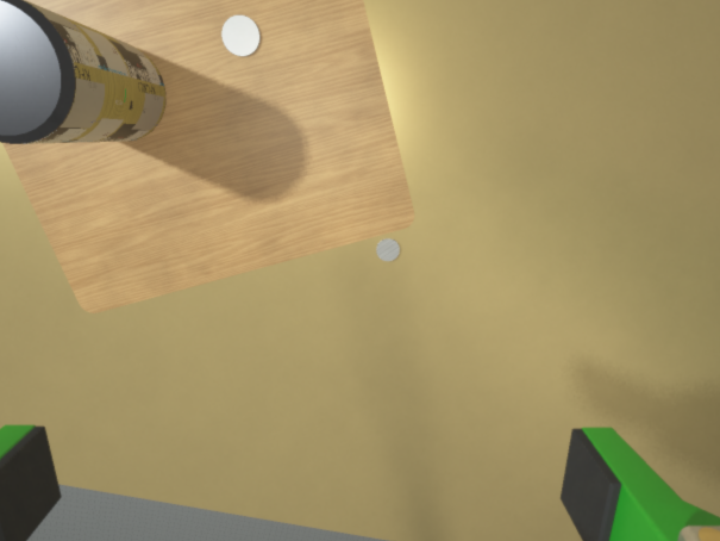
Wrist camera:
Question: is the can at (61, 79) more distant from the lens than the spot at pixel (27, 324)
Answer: no

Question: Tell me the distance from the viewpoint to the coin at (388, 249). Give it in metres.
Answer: 0.362

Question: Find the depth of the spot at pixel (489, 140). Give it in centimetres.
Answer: 34.3

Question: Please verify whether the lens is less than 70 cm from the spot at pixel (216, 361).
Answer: yes

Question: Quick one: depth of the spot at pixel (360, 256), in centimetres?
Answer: 36.5

